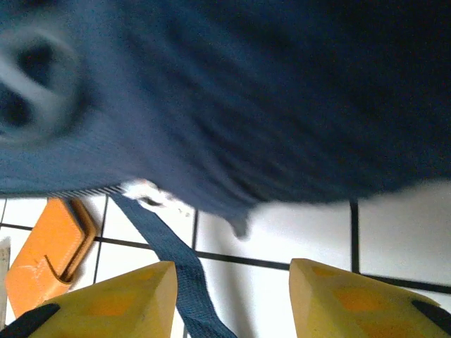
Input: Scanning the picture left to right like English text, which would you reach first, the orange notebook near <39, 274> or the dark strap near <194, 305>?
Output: the orange notebook
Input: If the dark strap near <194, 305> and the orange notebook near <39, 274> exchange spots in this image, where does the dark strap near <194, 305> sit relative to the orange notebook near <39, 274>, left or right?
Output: left
